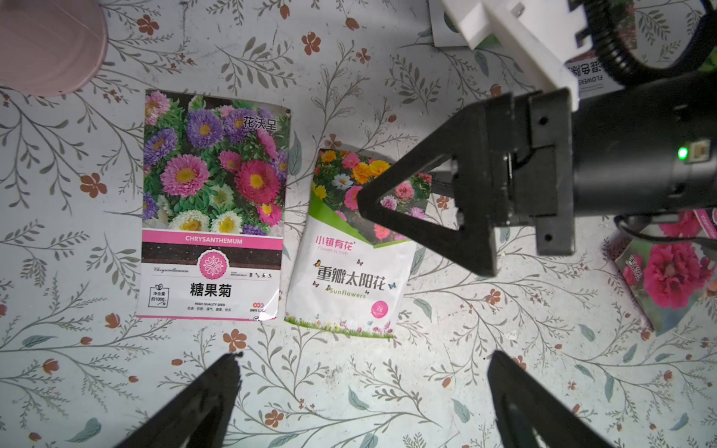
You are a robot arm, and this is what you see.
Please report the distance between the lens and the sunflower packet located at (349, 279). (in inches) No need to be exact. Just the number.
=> 9
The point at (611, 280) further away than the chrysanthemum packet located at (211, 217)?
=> Yes.
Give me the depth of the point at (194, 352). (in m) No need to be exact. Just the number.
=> 0.22
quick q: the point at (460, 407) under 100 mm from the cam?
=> No.
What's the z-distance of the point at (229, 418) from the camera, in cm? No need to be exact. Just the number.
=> 9
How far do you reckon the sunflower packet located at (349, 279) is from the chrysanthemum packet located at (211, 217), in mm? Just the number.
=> 130
